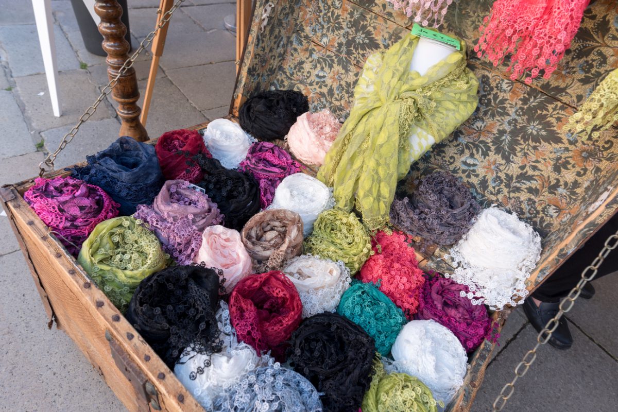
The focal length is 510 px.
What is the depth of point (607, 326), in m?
1.588
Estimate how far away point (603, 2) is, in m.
0.931
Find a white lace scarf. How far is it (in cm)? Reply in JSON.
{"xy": [495, 259], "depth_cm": 107.8}
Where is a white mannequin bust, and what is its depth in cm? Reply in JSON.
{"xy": [423, 64], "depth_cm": 111.4}
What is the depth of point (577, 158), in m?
1.038
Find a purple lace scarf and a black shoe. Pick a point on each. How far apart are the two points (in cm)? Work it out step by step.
Purple lace scarf: pixel (70, 208), depth ≈ 104.5 cm
Black shoe: pixel (545, 318), depth ≈ 156.0 cm
Gap in the image plane ≈ 126.4 cm
Depth gap = 156.0 - 104.5 = 51.5 cm
Distance = sqrt(gap in the image plane^2 + depth gap^2) = sqrt(126.4^2 + 51.5^2) = 136.5 cm
